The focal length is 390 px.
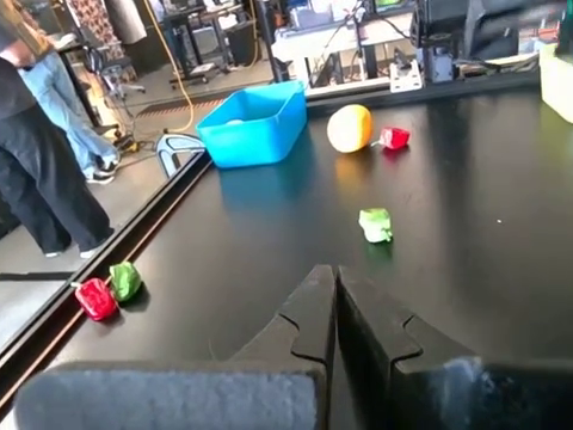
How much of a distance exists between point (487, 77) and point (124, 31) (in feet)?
15.558

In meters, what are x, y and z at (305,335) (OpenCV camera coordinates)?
(0.003, 0.020, 0.065)

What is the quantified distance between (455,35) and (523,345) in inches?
20.26

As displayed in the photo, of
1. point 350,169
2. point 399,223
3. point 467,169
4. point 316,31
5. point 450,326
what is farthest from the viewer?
point 316,31

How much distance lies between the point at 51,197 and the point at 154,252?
1.823 m

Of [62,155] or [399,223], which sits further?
[62,155]

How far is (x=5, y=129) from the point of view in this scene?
66.68 inches

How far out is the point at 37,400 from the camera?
35mm

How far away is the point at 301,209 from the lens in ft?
1.332

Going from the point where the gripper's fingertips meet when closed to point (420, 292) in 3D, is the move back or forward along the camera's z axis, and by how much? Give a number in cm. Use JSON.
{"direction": "forward", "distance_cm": 16.0}

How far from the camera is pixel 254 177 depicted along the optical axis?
50.1 centimetres

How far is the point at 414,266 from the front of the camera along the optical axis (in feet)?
0.956

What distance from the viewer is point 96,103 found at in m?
3.883

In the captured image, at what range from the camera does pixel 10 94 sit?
165.5 cm

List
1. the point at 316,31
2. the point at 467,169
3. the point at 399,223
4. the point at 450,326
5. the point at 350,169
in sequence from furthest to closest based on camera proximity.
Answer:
the point at 316,31 > the point at 350,169 > the point at 467,169 > the point at 399,223 > the point at 450,326

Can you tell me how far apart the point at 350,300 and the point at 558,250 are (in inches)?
10.32

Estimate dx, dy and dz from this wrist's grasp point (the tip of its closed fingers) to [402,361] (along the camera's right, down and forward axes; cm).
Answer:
(0.3, 0.2, -5.2)

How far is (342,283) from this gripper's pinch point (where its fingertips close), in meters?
0.020

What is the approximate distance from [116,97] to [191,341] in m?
4.483

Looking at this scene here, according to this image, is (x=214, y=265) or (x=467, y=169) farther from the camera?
(x=467, y=169)

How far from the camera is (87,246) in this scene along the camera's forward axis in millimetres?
2099

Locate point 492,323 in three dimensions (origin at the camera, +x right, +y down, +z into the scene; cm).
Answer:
(12.8, 6.7, 23.4)

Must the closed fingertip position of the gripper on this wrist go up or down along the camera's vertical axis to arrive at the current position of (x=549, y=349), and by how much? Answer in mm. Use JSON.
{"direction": "down", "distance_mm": 56}

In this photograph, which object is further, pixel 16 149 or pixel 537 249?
pixel 16 149

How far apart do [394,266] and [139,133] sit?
375.8 cm

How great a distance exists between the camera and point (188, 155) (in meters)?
0.613

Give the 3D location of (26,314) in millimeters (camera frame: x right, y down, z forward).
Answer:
(-1186, 457, 1797)
